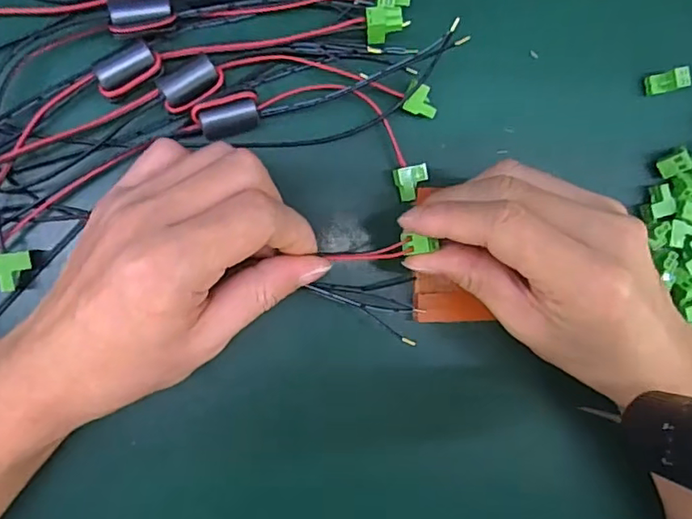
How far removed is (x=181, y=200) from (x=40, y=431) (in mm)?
112

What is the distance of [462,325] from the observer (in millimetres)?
318

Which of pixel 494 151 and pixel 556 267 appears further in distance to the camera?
pixel 494 151

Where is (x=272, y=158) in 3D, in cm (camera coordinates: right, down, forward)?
(-3.9, -5.3, 29.8)

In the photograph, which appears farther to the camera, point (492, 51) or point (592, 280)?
point (492, 51)

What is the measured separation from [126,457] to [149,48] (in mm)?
205

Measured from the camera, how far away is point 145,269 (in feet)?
0.680

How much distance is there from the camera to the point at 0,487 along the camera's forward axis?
0.245m

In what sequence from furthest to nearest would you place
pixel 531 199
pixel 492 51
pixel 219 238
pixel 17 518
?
pixel 492 51, pixel 17 518, pixel 531 199, pixel 219 238

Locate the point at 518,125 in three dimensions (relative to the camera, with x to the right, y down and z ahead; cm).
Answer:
(10.0, -7.7, 32.9)

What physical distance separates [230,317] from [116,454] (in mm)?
106

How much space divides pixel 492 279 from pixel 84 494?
0.228 meters

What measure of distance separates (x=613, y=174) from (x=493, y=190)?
0.427 feet

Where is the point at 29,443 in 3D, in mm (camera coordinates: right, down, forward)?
(-130, 76, 234)

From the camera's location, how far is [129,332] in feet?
0.714

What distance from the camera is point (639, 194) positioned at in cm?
33.7

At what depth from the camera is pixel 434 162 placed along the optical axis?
0.314 metres

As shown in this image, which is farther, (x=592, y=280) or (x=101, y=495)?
(x=101, y=495)

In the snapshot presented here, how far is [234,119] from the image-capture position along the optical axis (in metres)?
0.283

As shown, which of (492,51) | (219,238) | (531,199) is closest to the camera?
(219,238)

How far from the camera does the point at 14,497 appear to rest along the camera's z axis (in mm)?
263

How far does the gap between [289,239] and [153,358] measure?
0.074 metres

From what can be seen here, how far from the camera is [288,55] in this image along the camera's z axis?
294 millimetres
